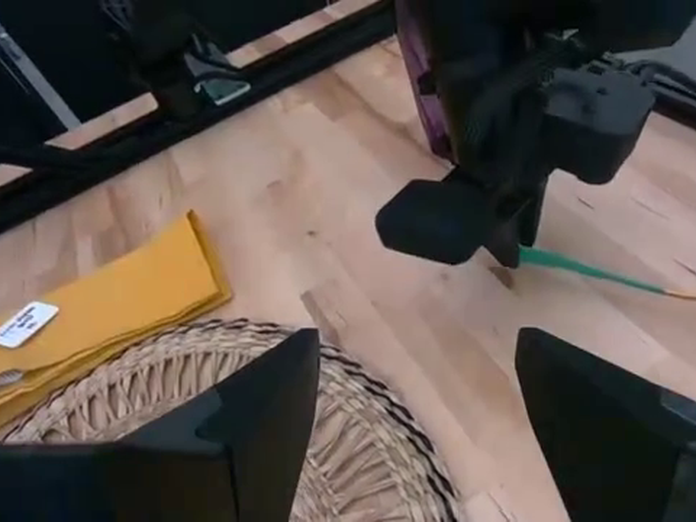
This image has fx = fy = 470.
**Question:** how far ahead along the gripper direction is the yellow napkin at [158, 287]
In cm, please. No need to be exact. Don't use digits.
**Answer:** twenty-eight centimetres

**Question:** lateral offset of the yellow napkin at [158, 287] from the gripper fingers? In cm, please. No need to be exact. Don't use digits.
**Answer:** twenty centimetres left

